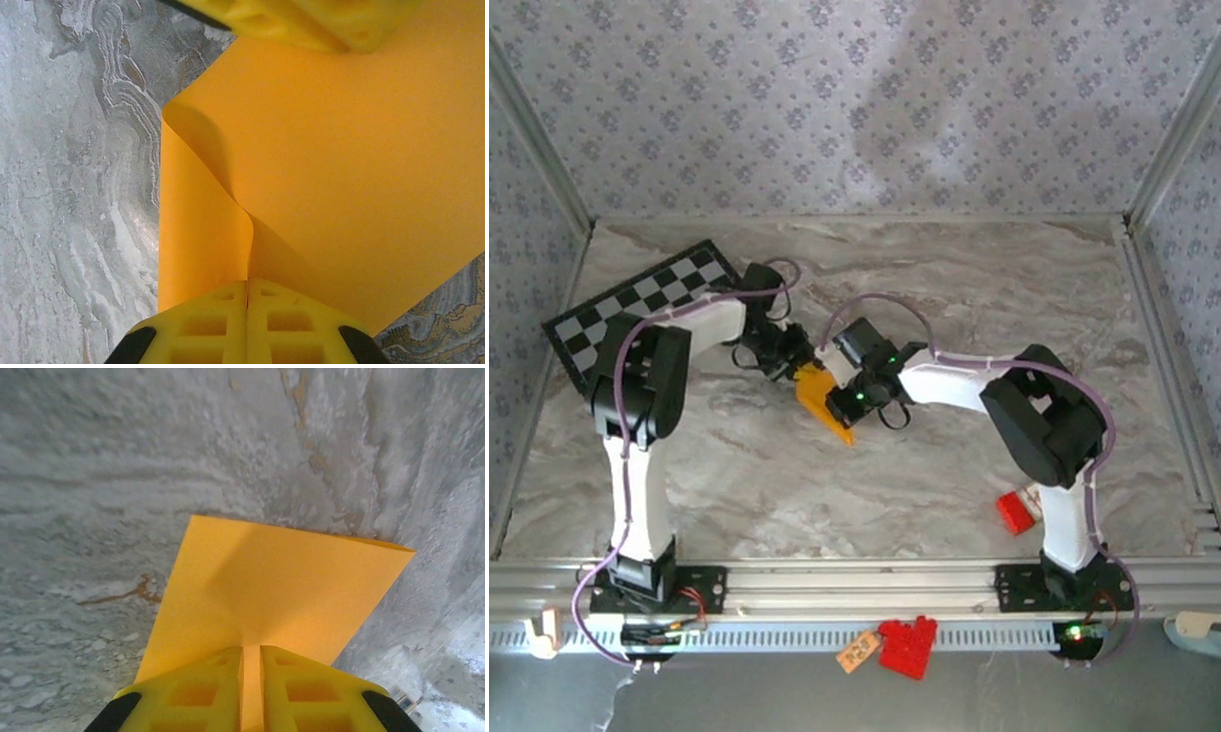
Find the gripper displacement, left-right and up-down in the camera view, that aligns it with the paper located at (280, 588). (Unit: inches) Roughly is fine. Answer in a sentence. Shift 0 inches right and 1 inch up.
